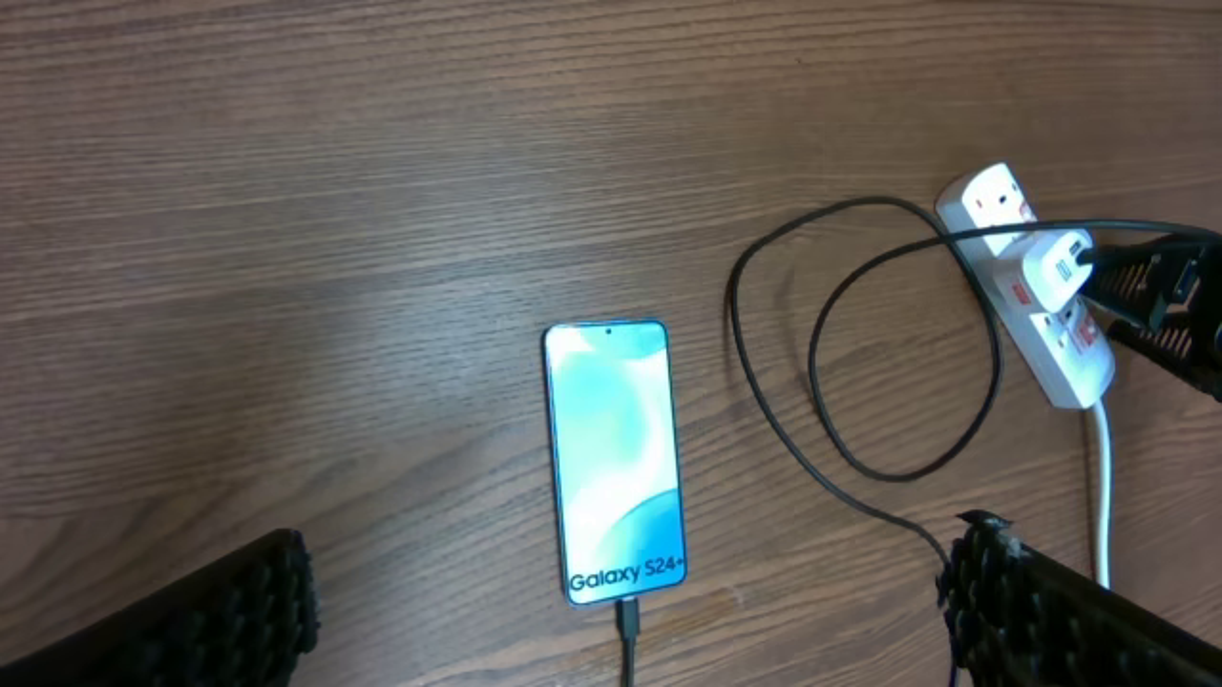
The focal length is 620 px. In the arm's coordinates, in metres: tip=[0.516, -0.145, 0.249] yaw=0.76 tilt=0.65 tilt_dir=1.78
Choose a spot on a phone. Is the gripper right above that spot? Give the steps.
Phone: pixel (604, 355)
Where the gripper would land: (430, 444)
Gap right in the picture: about 0.094 m
Gap up in the picture: about 0.050 m
Picture right, in the arm's axes = (cos(yaw), sin(yaw)) = (cos(0.76), sin(0.76)) = (0.725, 0.689)
Picture up, in the arm's axes = (-sin(yaw), cos(yaw)) = (-0.689, 0.725)
Move = gap right * picture right + gap up * picture up = 0.094 * (0.725, 0.689) + 0.050 * (-0.689, 0.725) = (0.034, 0.101) m
Target = tip + move = (0.516, -0.145) + (0.034, 0.101) = (0.550, -0.044) m
Length of the move = sqrt(0.034^2 + 0.101^2) = 0.107 m
Lined up (within 0.02 m)? 0.107 >= 0.02, so no
